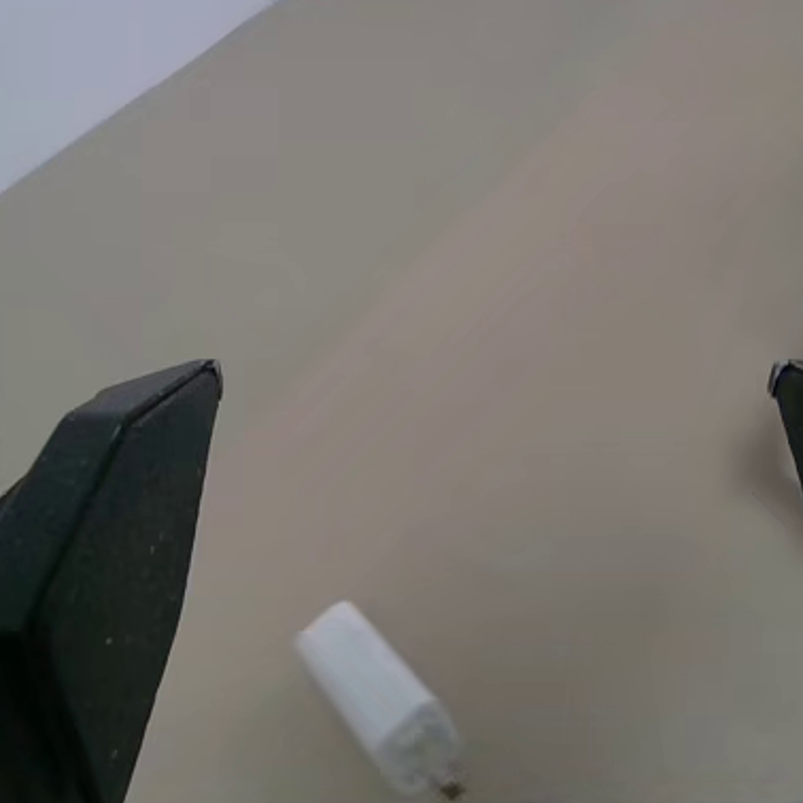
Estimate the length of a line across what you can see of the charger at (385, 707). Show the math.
Real size ≈ 2.4 cm
Endpoints: (353, 732), (421, 682)
Apparent size = √((421 − 353)² + (732 − 682)²) = 84 px
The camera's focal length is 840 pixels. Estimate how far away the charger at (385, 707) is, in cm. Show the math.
Depth = focal length × real size / apparent size = 840 × 2.4 / 84 = 24.0 cm
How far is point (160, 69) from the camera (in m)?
0.707
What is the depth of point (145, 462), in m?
0.077
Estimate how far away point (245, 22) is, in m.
0.732
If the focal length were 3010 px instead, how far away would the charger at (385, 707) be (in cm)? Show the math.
Depth = focal length × real size / apparent size = 3010 × 2.4 / 84 = 86.0 cm
